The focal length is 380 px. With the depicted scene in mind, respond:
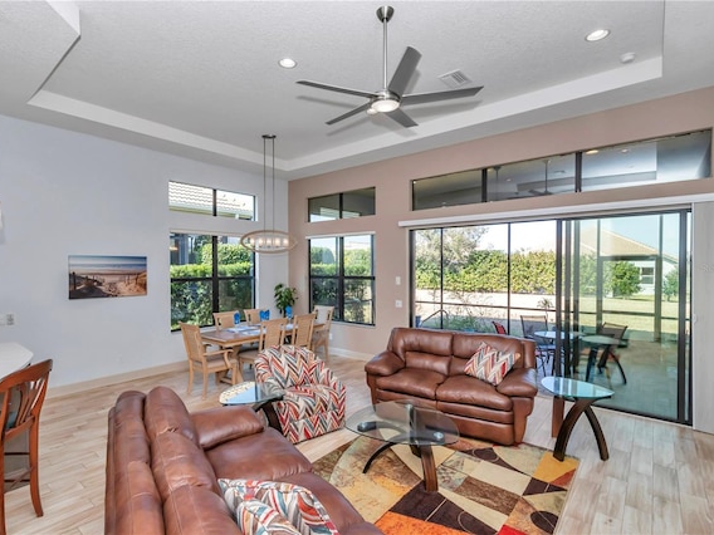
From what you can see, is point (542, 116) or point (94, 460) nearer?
point (94, 460)

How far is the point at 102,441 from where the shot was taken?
11.7 ft

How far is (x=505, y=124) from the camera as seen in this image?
498 cm

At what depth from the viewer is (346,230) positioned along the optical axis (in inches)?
280

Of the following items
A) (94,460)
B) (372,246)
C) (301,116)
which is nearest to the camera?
(94,460)

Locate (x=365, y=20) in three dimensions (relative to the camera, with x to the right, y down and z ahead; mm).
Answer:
(62, -2024, 3100)

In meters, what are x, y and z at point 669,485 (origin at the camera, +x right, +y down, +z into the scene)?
(2.37, 1.66, 2.97)

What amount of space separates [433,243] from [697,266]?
10.4ft

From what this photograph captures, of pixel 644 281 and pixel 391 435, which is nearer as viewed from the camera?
pixel 391 435

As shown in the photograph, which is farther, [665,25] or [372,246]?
[372,246]

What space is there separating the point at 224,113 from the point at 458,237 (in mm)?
3807

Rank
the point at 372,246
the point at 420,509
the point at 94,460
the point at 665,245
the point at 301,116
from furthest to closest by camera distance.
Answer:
1. the point at 372,246
2. the point at 301,116
3. the point at 665,245
4. the point at 94,460
5. the point at 420,509

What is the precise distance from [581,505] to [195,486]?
2672 mm

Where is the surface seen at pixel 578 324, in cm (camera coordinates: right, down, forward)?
(273, 71, 478)

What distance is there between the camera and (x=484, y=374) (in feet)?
12.9

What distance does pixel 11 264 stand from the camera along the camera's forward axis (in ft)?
14.6

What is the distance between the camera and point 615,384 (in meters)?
4.54

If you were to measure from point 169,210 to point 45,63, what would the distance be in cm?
284

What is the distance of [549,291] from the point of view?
16.5 feet

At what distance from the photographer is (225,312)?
21.8ft

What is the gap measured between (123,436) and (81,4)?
3168 mm

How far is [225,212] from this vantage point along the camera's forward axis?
22.6 ft

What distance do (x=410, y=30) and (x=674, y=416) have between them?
4737 mm
